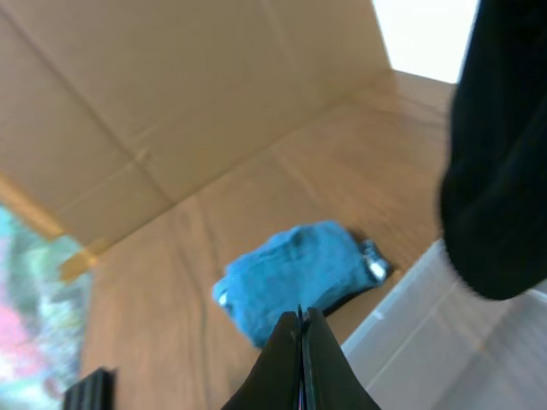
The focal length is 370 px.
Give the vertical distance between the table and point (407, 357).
About 0.082 m.
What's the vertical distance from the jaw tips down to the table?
About 0.278 m.
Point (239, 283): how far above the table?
About 0.071 m.
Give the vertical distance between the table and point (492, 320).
About 0.000 m.
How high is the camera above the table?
About 0.357 m.
